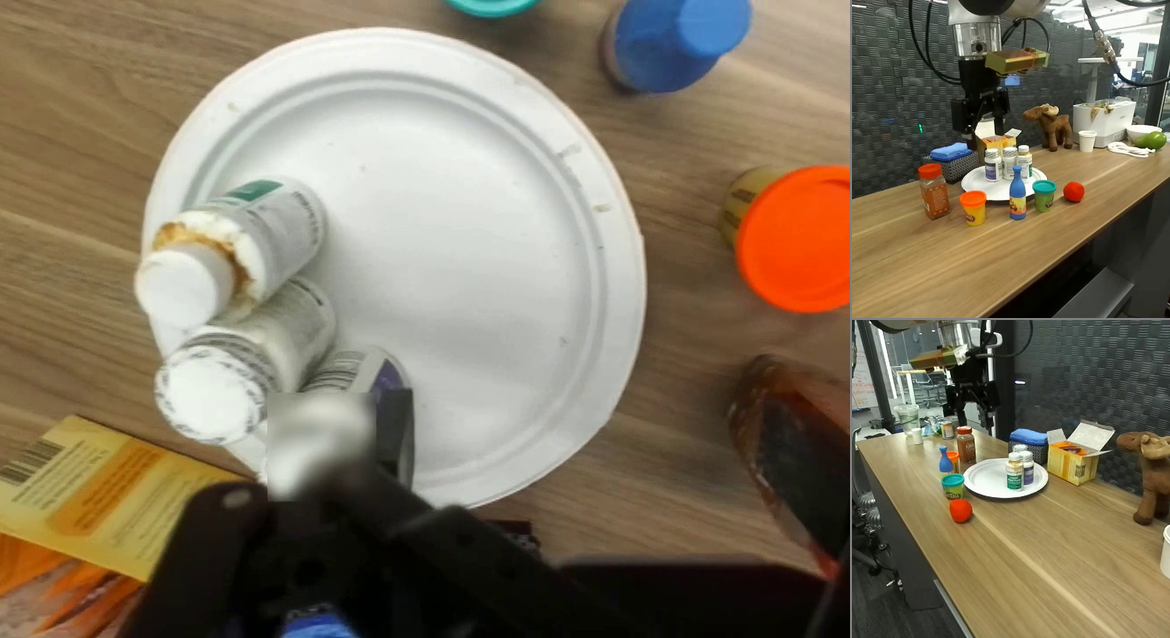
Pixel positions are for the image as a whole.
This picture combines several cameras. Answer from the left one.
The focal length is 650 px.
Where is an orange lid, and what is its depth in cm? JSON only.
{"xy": [817, 238], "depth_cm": 21.2}
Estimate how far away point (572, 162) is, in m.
0.252
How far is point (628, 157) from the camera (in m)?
0.269
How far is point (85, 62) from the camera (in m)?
0.273
